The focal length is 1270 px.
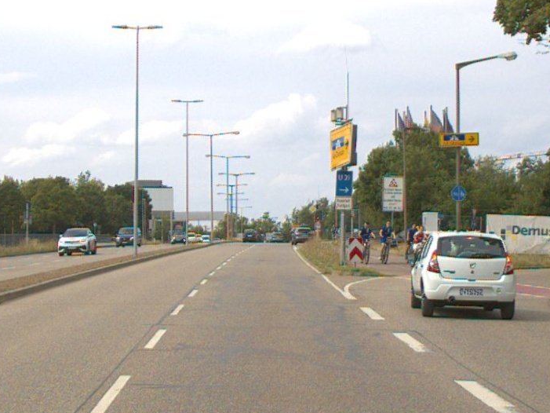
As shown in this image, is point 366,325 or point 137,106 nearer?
point 366,325

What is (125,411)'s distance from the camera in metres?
10.8

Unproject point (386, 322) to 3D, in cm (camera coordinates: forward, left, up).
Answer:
(2201, -194, -191)

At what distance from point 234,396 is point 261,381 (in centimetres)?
122

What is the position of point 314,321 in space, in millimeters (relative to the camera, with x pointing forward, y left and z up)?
(21612, -665, -1864)

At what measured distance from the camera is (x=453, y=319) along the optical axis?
23189mm

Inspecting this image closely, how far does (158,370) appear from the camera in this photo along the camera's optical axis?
13925mm

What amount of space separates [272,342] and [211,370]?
355cm

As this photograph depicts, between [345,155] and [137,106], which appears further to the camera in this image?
[137,106]

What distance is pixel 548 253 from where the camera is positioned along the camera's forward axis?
6064 cm

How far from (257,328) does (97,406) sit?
922 cm

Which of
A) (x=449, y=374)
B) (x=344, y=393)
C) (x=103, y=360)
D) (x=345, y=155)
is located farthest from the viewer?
(x=345, y=155)

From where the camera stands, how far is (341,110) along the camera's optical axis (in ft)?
148

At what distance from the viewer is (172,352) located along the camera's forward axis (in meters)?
16.1

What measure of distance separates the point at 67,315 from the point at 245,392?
1112cm

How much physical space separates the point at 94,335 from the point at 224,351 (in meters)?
2.91

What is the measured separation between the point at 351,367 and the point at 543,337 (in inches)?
232

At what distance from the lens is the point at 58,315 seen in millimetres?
22693

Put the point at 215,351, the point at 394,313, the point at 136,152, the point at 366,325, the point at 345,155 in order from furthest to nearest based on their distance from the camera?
the point at 136,152 → the point at 345,155 → the point at 394,313 → the point at 366,325 → the point at 215,351

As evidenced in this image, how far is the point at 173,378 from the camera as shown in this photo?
13.2 m

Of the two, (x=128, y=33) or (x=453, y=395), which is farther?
(x=128, y=33)

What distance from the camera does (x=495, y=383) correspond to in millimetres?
13100

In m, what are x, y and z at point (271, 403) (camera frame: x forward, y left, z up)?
(11.24, 0.04, -1.67)
